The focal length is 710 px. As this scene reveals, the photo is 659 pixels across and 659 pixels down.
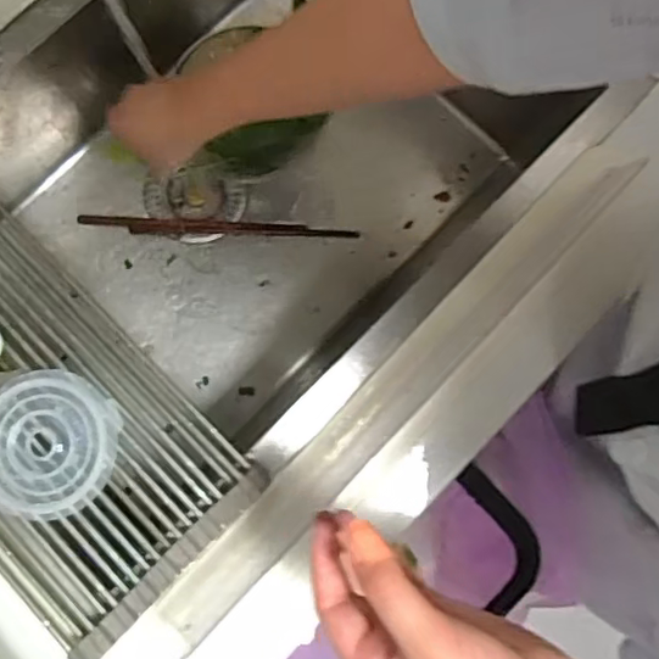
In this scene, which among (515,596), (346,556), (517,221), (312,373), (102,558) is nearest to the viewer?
(346,556)

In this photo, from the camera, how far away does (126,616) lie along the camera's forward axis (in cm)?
48.7

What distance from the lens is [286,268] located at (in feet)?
2.422

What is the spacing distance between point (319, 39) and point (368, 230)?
34.1cm

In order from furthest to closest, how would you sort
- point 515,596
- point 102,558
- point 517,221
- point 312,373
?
point 312,373 > point 515,596 > point 517,221 > point 102,558

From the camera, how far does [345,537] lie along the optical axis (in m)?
0.361

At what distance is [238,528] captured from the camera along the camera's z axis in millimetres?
506

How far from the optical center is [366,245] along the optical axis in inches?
29.50

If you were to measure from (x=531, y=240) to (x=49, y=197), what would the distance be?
0.478 meters

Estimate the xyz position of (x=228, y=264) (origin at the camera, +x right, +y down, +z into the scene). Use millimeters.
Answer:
(-108, -69, 732)

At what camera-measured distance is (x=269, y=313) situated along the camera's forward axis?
733mm

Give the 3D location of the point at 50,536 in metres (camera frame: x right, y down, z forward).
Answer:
(-0.196, 0.143, 0.495)

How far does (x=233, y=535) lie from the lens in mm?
506

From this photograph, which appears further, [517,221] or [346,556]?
[517,221]

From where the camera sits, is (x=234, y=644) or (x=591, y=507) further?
(x=591, y=507)

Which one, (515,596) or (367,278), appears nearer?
(515,596)

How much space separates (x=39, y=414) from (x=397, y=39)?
34.5cm

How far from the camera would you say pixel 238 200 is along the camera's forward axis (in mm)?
734

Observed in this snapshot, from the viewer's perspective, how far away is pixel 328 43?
418 millimetres

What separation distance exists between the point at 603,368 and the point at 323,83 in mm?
397

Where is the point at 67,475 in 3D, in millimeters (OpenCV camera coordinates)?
(-183, 100, 488)

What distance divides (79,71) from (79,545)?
0.453m

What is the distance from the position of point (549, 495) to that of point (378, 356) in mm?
230
